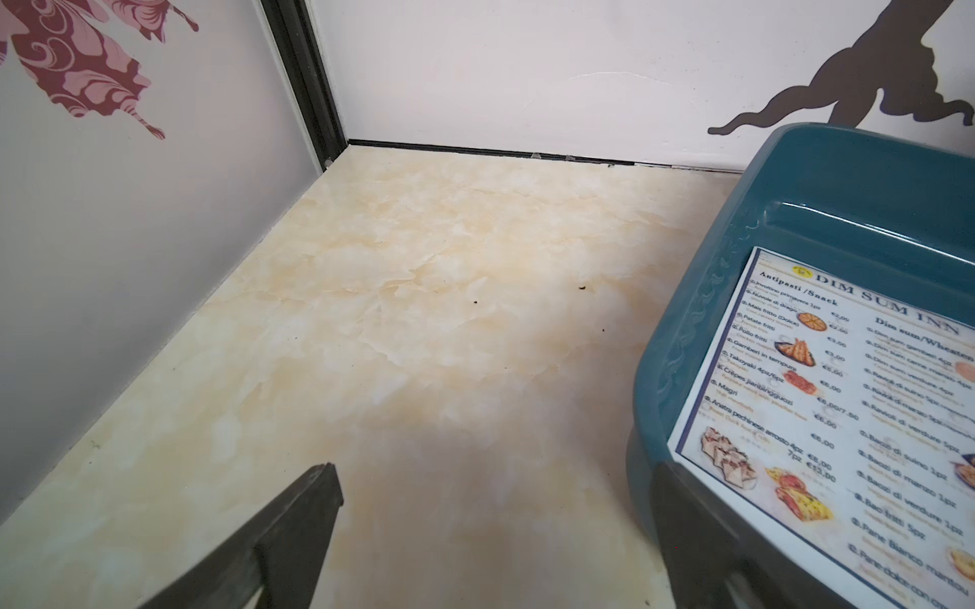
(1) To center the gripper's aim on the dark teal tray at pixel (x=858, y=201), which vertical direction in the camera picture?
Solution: up
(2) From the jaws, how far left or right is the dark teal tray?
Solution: 30.9cm to the right
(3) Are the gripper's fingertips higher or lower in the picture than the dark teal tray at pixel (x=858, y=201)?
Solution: lower
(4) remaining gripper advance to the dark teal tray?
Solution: 22.5cm
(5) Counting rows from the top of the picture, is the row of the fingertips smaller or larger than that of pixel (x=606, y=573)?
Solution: smaller
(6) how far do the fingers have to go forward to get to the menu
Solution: 7.0cm
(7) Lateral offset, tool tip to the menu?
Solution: 17.9cm to the right
